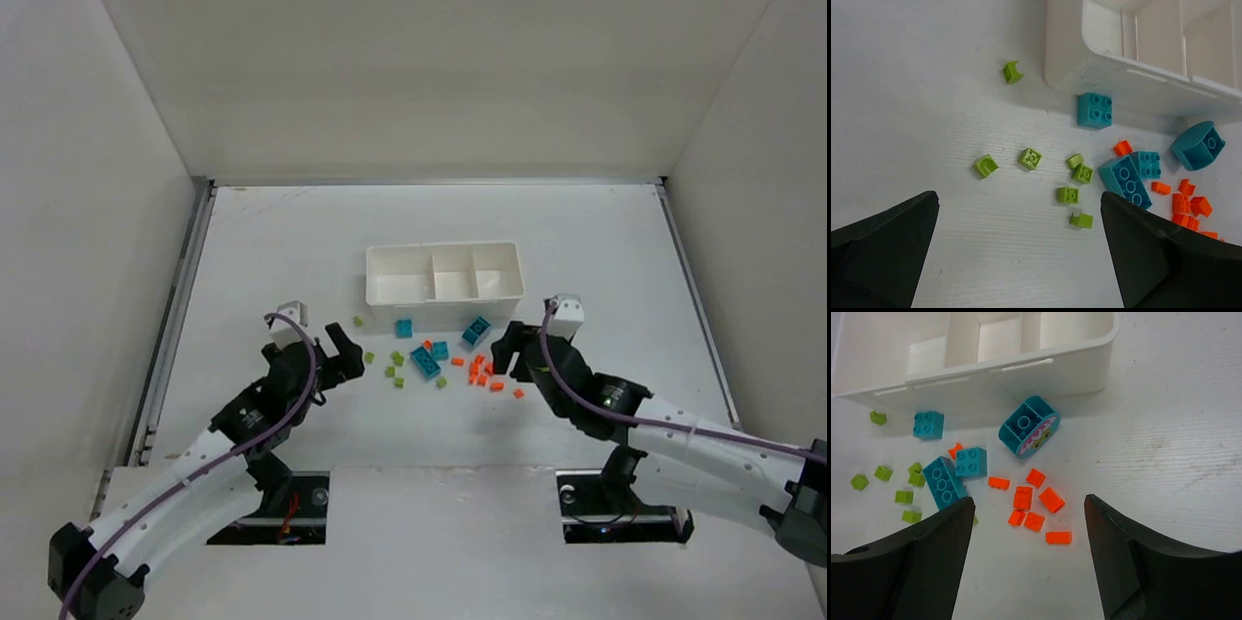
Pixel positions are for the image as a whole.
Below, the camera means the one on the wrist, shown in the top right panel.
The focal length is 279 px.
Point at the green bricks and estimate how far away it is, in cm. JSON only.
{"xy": [1031, 158], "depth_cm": 26.8}
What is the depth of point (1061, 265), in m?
0.279
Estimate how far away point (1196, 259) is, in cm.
6.4
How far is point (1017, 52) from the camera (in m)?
0.285
